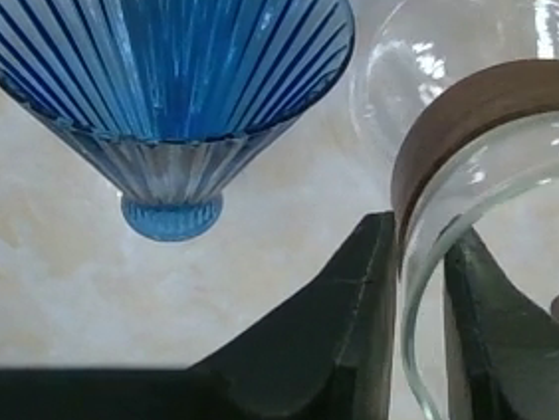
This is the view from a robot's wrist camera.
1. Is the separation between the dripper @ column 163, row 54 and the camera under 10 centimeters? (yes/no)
no
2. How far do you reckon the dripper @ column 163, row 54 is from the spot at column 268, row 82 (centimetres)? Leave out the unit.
3.7
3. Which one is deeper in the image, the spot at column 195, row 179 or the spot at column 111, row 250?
spot at column 111, row 250
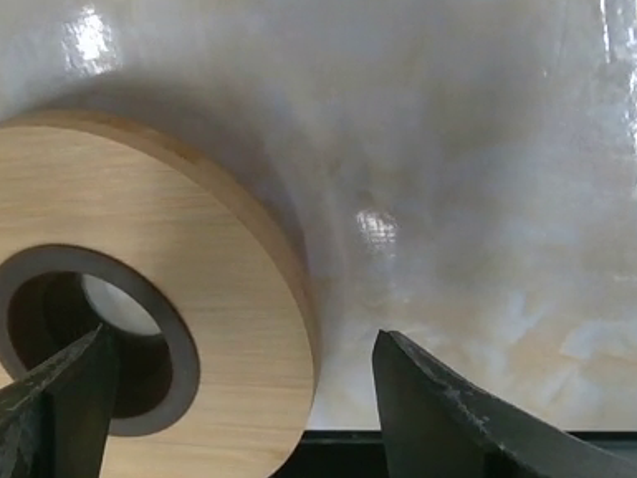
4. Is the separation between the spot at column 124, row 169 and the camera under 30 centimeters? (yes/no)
yes
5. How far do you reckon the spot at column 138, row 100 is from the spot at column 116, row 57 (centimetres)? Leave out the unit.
1.1
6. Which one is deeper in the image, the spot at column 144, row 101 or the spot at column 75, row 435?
spot at column 144, row 101
